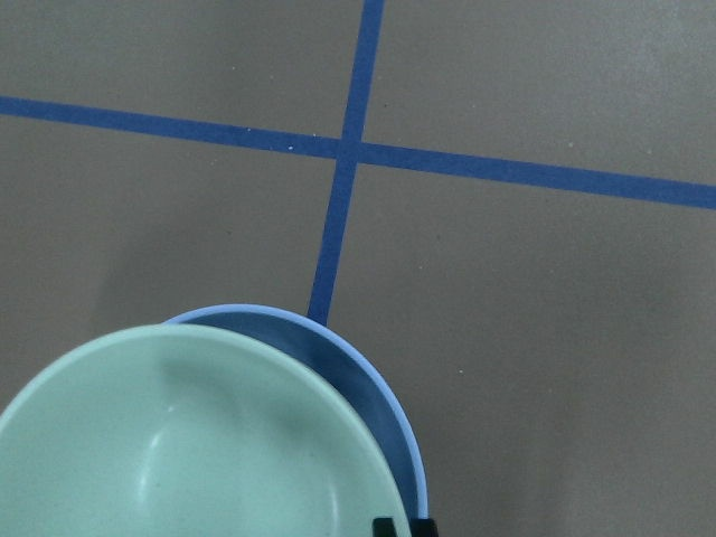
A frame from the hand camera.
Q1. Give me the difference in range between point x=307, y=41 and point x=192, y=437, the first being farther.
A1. 5.6 centimetres

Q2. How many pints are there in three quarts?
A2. There are six pints in three quarts.

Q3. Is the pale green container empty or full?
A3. It looks empty

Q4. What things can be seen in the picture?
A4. A pale green bowl, a blue bowl, and a grey surface with blue lines

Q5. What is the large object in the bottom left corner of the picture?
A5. A pale green bowl

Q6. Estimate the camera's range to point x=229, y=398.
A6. 19.4 centimetres

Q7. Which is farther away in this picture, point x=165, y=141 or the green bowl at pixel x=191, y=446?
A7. Point x=165, y=141

